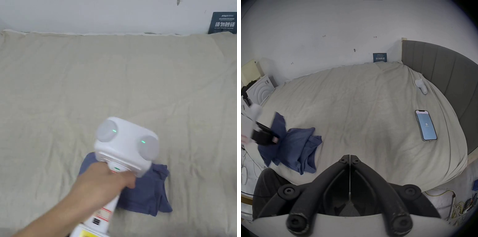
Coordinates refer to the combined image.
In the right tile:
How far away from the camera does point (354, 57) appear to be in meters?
0.945

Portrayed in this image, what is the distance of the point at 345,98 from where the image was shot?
17.61 inches

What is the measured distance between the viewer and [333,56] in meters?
0.924

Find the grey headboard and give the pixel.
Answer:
(457, 96)

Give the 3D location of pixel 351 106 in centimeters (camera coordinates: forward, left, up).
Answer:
(40.0, 3.8, 5.4)

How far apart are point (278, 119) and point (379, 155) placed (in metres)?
0.365

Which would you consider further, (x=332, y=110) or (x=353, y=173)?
(x=332, y=110)

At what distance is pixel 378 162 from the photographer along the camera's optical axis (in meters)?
0.237

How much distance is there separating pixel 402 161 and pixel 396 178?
5.1 centimetres

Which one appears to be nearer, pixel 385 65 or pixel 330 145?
pixel 330 145

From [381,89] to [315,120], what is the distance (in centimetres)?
37.9

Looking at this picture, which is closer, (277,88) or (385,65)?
(385,65)

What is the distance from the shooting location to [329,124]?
1.131ft

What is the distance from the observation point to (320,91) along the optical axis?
53.9cm

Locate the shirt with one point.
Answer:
[297,144]

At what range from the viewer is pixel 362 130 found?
0.316 meters

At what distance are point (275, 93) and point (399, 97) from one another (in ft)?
4.739

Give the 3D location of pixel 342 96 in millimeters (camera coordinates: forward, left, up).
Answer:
(459, 92, 118)

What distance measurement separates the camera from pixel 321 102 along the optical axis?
1.482 ft

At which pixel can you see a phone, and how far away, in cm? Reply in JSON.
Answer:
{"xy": [426, 126], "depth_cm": 28.3}
